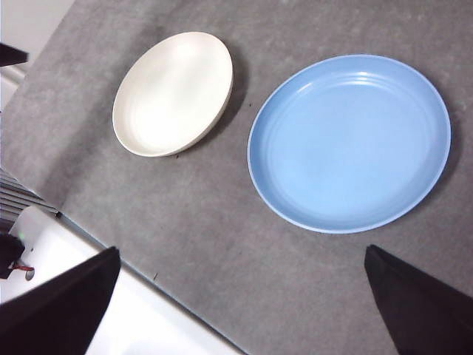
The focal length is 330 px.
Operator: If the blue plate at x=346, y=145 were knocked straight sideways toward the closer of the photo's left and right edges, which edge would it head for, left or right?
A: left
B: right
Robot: B
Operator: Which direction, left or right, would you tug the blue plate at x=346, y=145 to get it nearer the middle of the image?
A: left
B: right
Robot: A
